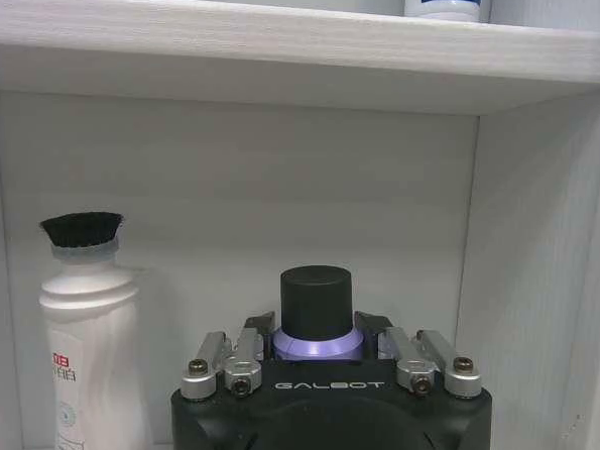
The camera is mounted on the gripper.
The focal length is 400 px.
Question: Give me the range from the camera to the spot at 389,243.
Options: 83 mm | 142 mm | 416 mm | 243 mm
Answer: 243 mm

Question: How far is the spot at 46,183 from me, looking through this camera?
Options: 144 mm | 216 mm
Answer: 216 mm

Question: how far apart the spot at 155,175 and the spot at 163,354
Options: 108 mm | 219 mm
Answer: 108 mm

